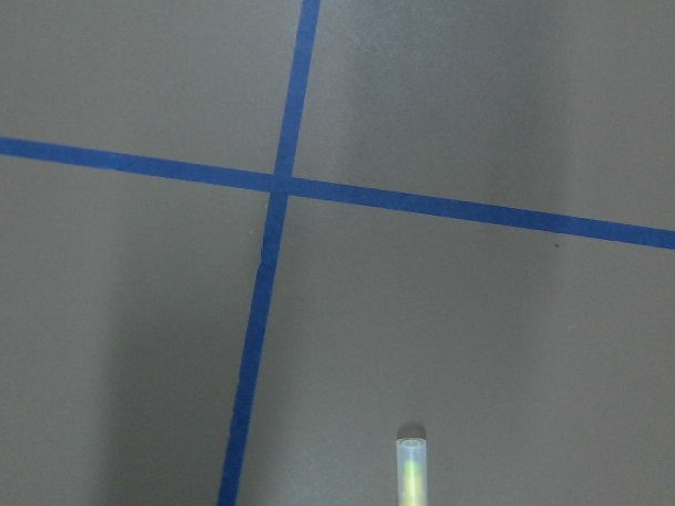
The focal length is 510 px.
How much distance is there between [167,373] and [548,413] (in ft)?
0.679

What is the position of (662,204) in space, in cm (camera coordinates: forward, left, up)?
(27.5, -17.6, 2.7)

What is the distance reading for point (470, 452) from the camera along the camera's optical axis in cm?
27.3

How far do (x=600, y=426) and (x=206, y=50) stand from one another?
29.7cm

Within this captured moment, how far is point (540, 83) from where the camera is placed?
0.912 ft

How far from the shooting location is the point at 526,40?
0.914 feet

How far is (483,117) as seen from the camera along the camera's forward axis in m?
0.278

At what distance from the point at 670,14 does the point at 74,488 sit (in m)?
0.418

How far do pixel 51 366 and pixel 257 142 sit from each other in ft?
0.549

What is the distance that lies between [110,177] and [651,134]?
298mm

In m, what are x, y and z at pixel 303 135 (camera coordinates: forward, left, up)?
(0.279, 0.019, 0.065)

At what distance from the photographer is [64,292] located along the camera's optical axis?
0.918 ft

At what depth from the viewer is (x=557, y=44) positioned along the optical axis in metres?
0.278

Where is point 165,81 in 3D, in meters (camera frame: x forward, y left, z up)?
(0.282, 0.095, 0.095)

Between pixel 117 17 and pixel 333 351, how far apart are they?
0.729 ft

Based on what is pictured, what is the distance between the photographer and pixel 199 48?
28.2 centimetres

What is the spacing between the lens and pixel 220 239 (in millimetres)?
279

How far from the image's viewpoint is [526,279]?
0.275 metres
